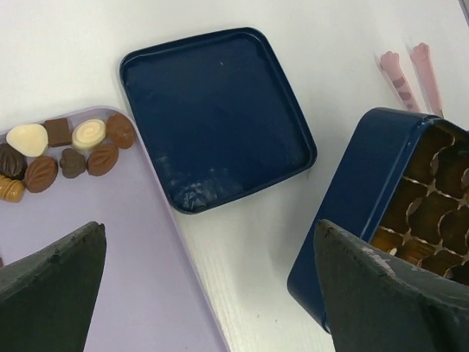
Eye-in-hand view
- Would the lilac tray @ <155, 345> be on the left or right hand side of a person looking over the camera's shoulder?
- Left.
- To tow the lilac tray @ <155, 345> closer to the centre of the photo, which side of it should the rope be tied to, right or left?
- Right.
